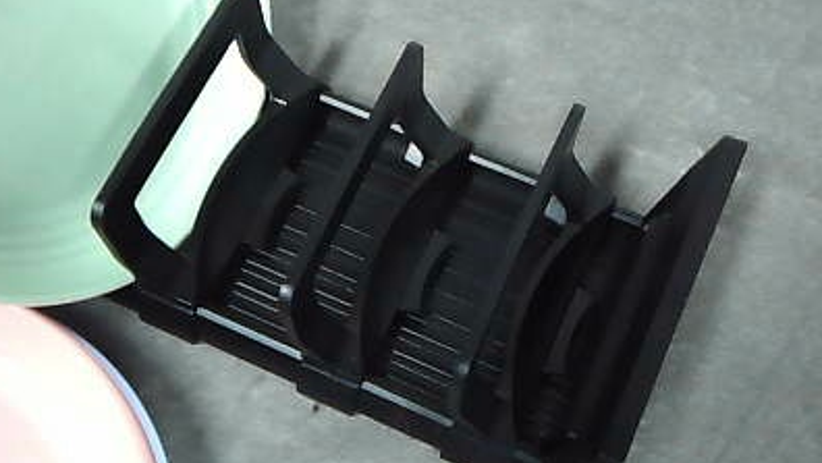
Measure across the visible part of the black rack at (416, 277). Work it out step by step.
Real span: about 17.9 cm
Edge pixels: (142, 124), (671, 331)
Apparent span = sqrt((671 - 142)^2 + (331 - 124)^2) = 568 px
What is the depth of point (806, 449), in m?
0.343
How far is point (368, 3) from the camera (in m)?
0.416
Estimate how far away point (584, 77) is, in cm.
40.1
